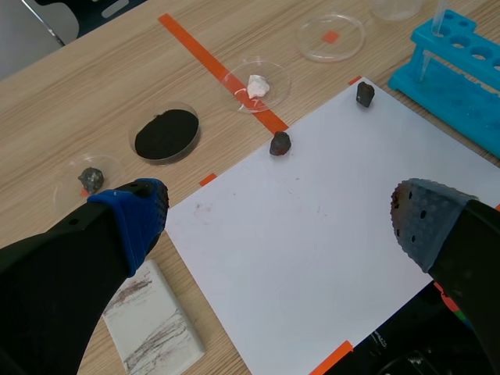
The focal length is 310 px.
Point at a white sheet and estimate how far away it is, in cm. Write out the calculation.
Location: (312, 227)
Opposite edges: (214, 310), (458, 142)
Size in the image = sqrt((458 - 214)^2 + (310 - 142)^2) = 296 px
True size ≈ 29.7 cm
Distance = focal length * true size / size in the image = 310 * 29.7 / 296 = 31.1 cm
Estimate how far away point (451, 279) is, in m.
0.088
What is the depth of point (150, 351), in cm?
25.1
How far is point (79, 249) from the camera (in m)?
0.075
